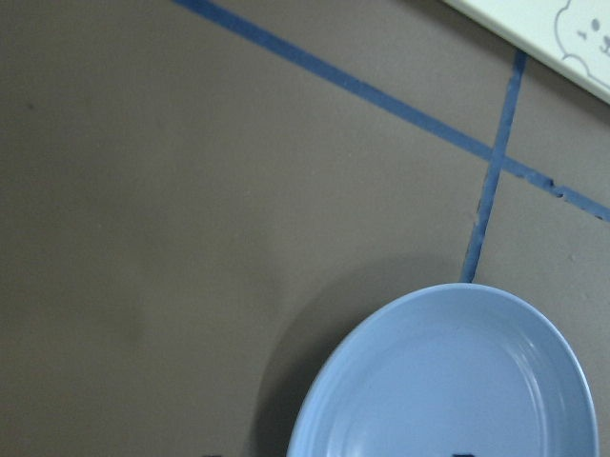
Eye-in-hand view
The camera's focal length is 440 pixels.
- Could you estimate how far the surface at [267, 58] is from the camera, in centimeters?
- That's 24.3 cm.
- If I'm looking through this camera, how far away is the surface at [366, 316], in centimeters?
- The depth is 25.1 cm.
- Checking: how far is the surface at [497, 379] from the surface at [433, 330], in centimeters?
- Best guess: 5.7 cm.
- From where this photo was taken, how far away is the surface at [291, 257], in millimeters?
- Somewhere near 240 mm.
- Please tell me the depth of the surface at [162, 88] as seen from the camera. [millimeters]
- About 224 mm.
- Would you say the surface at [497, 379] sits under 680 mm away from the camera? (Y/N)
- Y.
